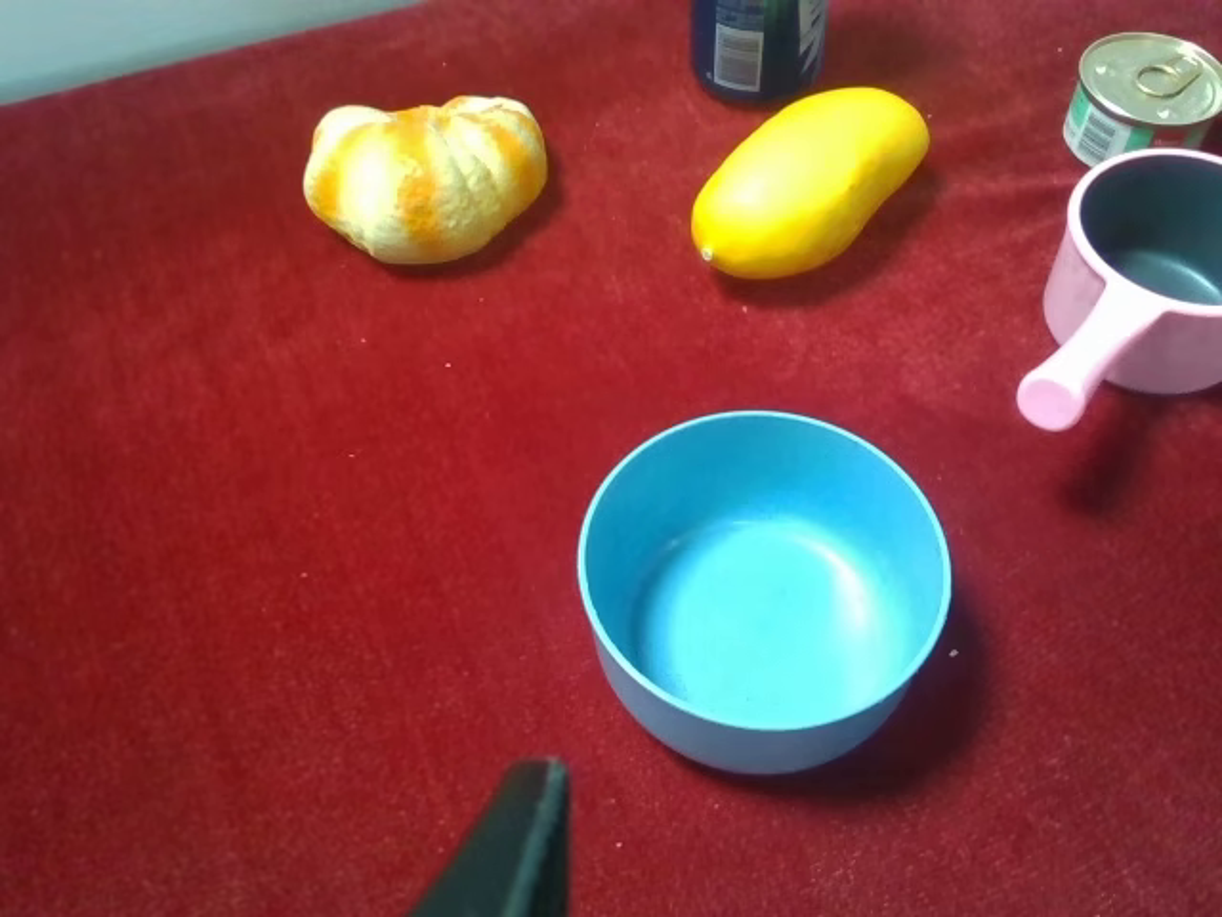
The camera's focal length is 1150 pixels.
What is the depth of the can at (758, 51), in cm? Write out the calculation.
Actual span ≈ 6.1 cm
Opposite edges: (692, 51), (821, 51)
Span in pixels = 821 − 692 = 129 px
Distance = focal length × actual span ÷ span in pixels = 1150 × 6.1 ÷ 129 = 54.4 cm
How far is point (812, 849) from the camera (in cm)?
35.0
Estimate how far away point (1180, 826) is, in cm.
35.1
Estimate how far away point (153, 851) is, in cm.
35.5
